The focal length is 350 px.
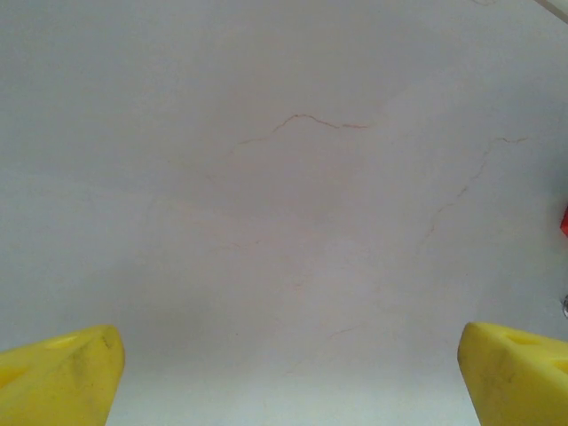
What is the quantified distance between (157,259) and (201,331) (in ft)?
0.169

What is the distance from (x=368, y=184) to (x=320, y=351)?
136mm

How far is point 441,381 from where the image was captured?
0.933 feet

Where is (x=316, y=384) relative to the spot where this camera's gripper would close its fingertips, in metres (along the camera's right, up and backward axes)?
(0.020, -0.084, -0.146)

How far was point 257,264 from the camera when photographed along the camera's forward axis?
0.776 feet

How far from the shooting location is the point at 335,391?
0.244 m

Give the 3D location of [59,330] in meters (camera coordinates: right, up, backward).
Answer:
(-0.120, -0.063, -0.184)

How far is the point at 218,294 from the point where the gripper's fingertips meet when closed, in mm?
137

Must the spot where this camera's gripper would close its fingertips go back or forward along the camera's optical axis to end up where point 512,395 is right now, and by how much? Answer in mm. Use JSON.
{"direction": "back", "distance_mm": 20}

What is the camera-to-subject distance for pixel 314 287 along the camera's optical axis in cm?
25.1

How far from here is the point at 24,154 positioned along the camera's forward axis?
0.627 ft

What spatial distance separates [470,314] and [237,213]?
0.232m

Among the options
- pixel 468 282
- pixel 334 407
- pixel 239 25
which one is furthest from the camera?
pixel 468 282

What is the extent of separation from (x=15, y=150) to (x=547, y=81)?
0.556 metres

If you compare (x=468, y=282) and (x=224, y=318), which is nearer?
(x=224, y=318)

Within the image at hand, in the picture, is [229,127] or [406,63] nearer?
[229,127]

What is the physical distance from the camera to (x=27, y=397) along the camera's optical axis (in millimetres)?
62

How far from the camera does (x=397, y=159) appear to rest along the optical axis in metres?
0.306

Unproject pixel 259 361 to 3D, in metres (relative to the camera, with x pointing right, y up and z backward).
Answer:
(-0.016, -0.097, -0.225)

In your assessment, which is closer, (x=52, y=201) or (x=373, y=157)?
(x=52, y=201)

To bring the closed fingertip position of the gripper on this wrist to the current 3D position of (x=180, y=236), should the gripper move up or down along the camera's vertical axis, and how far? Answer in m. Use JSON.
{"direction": "up", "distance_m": 0.020}

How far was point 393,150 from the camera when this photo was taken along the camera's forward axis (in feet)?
1.006

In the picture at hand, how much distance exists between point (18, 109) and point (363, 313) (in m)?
0.259

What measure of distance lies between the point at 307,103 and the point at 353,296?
15.5 centimetres

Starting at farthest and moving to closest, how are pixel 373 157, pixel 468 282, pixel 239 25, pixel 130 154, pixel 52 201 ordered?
pixel 468 282
pixel 373 157
pixel 239 25
pixel 130 154
pixel 52 201

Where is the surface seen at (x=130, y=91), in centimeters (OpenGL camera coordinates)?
(-9.8, 7.7, -22.1)

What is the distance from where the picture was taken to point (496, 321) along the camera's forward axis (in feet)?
1.062
